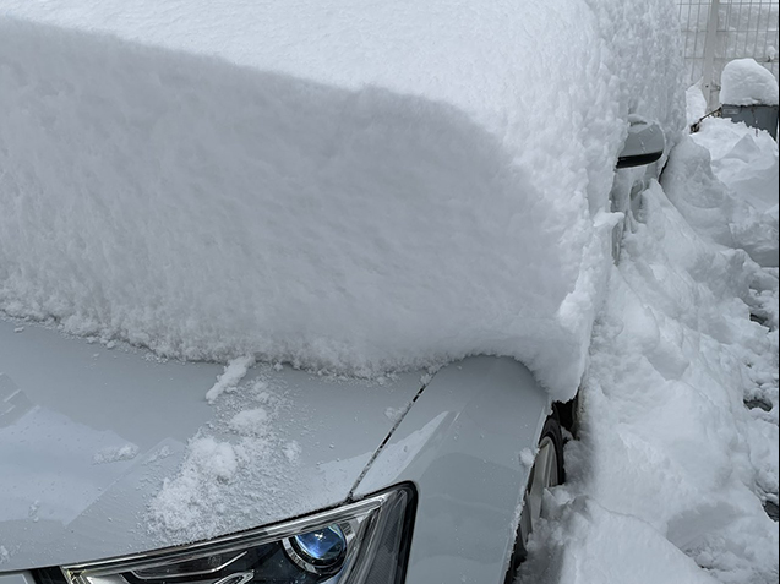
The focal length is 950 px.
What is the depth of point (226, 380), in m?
1.59
